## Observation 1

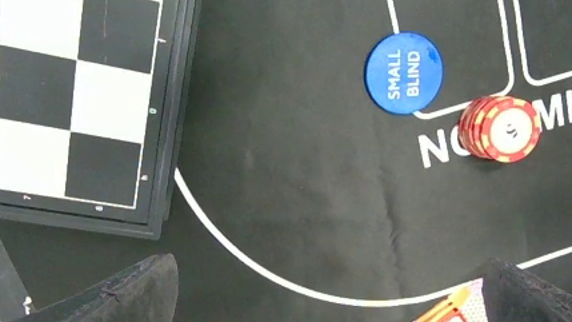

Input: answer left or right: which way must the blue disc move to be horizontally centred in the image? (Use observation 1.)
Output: Left
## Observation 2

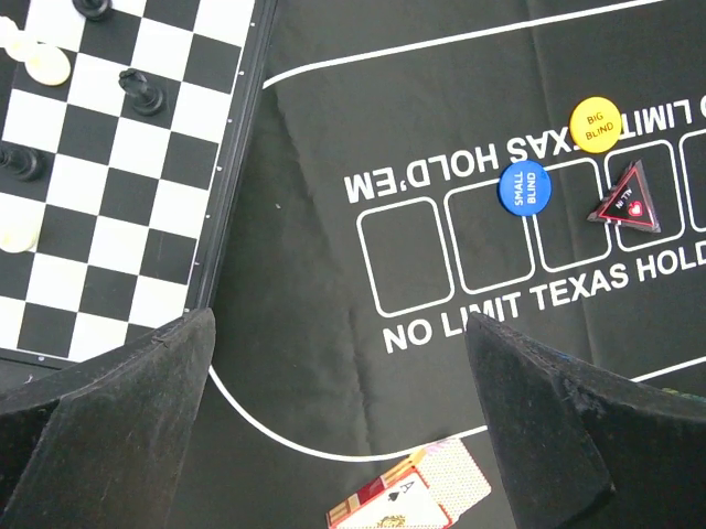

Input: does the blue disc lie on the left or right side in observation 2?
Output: Right
